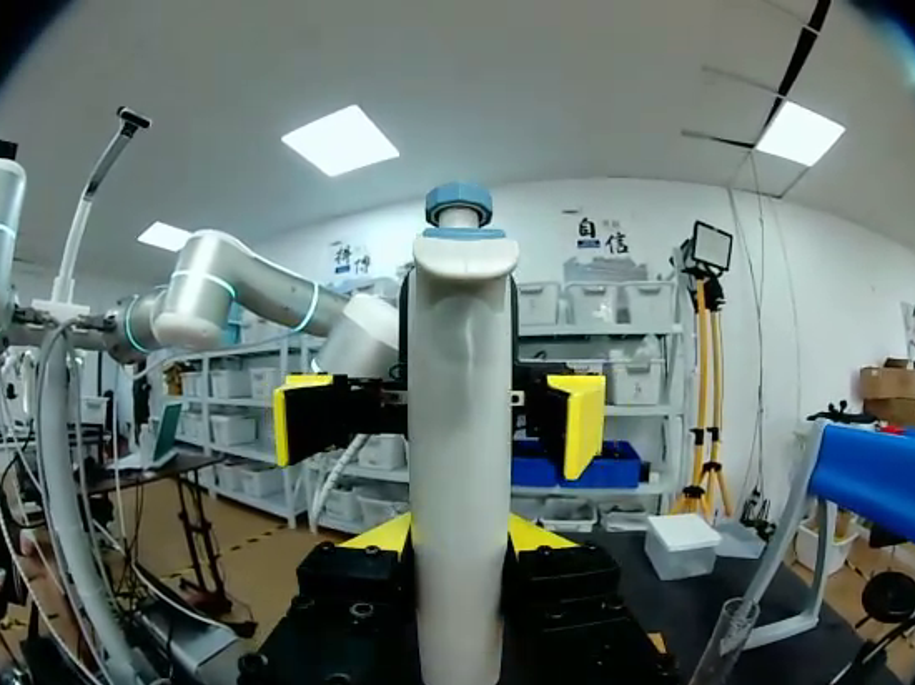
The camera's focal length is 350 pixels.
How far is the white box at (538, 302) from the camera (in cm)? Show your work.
Real size ≈ 22.3 cm
Edge pixels: (538, 283), (538, 325)
Size in the image = 325 − 283 = 42 px
Depth = focal length × real size ÷ size in the image = 350 × 22.3 ÷ 42 = 185.8 cm
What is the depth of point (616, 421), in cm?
215.6
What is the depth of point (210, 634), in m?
0.64
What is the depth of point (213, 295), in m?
0.42
